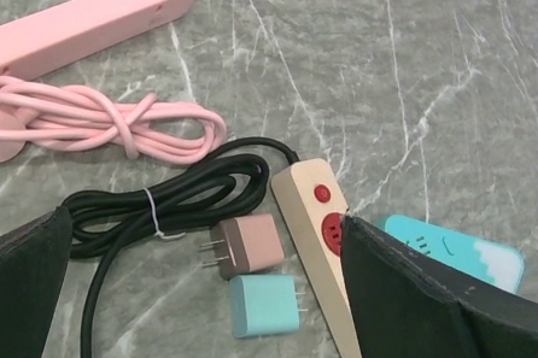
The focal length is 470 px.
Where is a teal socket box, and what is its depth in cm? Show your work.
Location: (496, 264)
Opposite edges: (385, 217), (521, 274)
Size in pixels = √((521 - 385)² + (274 - 217)²) = 147 px
Real size ≈ 13.2 cm
Distance from the camera = focal length × real size / size in pixels = 470 × 13.2 / 147 = 42.2 cm
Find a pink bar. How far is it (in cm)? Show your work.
Location: (37, 43)
Opposite edges: (70, 1), (89, 55)
Size in pixels = √((89 - 70)² + (55 - 1)²) = 57 px
Real size ≈ 4.3 cm
Distance from the camera = focal length × real size / size in pixels = 470 × 4.3 / 57 = 35.5 cm
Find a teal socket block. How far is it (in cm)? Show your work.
Location: (263, 300)
Opposite edges: (231, 308), (295, 300)
Size in pixels = √((295 - 231)² + (308 - 300)²) = 64 px
Real size ≈ 4.7 cm
Distance from the camera = focal length × real size / size in pixels = 470 × 4.7 / 64 = 34.5 cm
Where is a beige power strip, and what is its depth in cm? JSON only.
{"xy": [309, 194], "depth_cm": 37.6}
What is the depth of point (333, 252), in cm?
36.2
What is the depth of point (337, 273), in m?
0.36
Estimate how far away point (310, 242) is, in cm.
36.9
